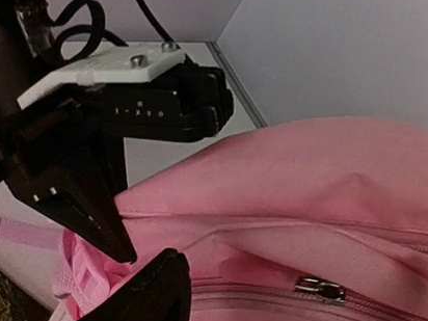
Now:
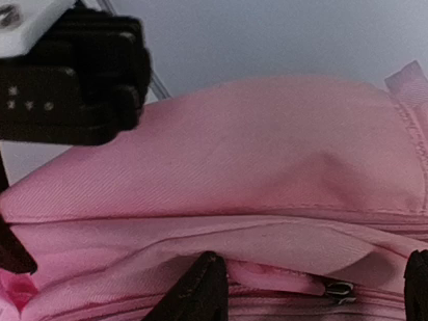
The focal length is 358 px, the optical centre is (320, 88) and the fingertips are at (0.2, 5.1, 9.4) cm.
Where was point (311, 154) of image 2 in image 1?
[345, 174]
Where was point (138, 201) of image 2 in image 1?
[212, 202]
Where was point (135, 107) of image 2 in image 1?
[215, 120]
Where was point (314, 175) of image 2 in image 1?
[346, 191]
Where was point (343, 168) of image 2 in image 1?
[374, 188]
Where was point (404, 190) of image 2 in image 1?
out of view
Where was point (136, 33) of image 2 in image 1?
[219, 76]
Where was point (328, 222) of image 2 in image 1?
[351, 232]
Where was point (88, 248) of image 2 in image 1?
[172, 238]
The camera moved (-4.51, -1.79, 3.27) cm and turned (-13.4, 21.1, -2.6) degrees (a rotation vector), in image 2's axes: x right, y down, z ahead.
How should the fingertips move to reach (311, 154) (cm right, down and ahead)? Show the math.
Same point in image 1: (345, 174)
Lens distortion: small
Without the rotation = (345, 174) rotated by (13.4, -21.1, 2.6) degrees = (208, 88)
Parallax in x = 208 - 311 = -103 px
Pixels from centre = 208 - 320 = -112 px
Depth = (focal length * move right - pixels from centre * move ahead) / parallax = (358 * (-4.51) - (-112) * 3.27) / (-103) = (-1614.58 - (-366.24)) / (-103) = -1248.34 / (-103) = 12.1 cm
Right of the camera = (x - centre x) * depth / focal length = (311 - 320) * 12.1 / 358 = -0.3 cm
Down from the camera = (y - centre y) * depth / focal length = (154 - 88) * 12.1 / 358 = 2.2 cm
Offset = (right, down, depth) - fingertips = (-0.3, 2.2, 12.1) - (0.2, 5.1, 9.4) = (-0.5, -2.9, 2.7) cm
If I closed now, would that point be between the fingertips? no
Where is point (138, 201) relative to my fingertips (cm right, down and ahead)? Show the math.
Same point in image 1: (212, 202)
Lens distortion: too large to triangulate
Depth: about 10.5 cm
Right of the camera: about -6.1 cm
Down from the camera: about 3.8 cm
Offset = (right, down, depth) - fingertips = (-6.1, 3.8, 10.5) - (0.2, 5.1, 9.4) = (-6.3, -1.3, 1.1) cm
If I closed now, would that point be between the fingertips? no
